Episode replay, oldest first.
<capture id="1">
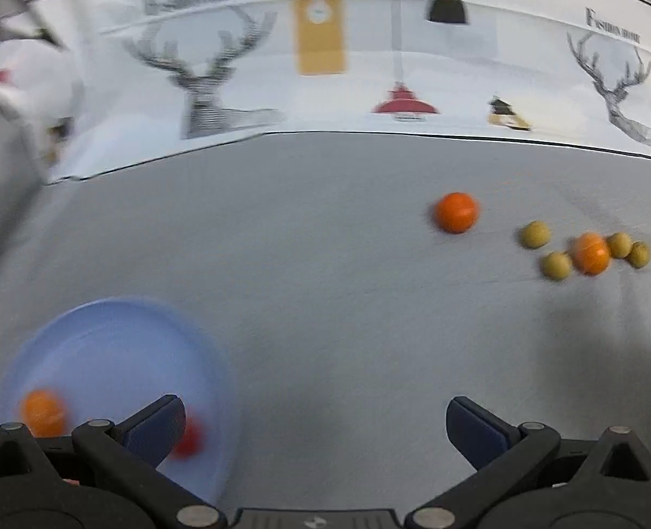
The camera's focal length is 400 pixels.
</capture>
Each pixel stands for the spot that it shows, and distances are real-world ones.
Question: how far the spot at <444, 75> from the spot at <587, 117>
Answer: About 23.4 cm.

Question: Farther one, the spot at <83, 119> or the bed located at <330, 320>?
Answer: The spot at <83, 119> is deeper.

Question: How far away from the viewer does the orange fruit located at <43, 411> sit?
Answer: Roughly 21.2 cm from the viewpoint.

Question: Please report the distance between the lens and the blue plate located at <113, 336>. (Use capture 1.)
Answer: 27.4 cm, roughly.

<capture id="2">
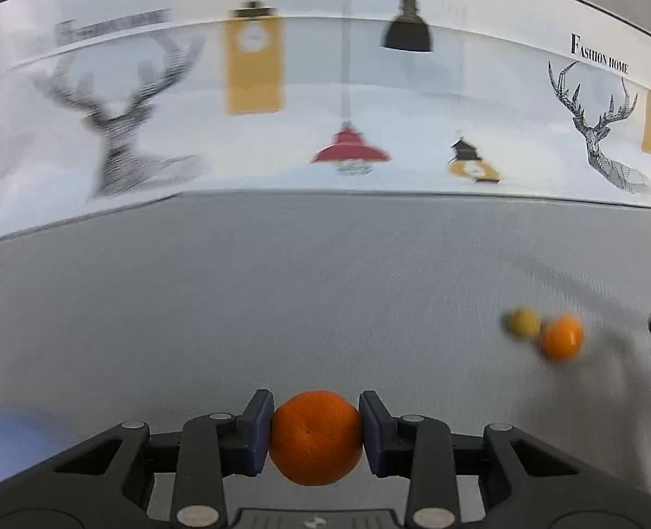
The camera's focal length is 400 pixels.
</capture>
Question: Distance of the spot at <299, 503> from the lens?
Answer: 20.6 cm.

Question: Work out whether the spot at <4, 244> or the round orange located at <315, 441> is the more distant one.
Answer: The spot at <4, 244> sits farther back.

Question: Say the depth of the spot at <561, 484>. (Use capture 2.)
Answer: It's roughly 6.0 cm from the lens.

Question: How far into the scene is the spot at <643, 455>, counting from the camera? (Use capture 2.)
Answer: The spot at <643, 455> sits about 21.8 cm away.

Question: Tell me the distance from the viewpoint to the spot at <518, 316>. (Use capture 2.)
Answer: The spot at <518, 316> sits about 29.1 cm away.

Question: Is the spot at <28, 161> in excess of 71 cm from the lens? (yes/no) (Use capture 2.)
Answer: No

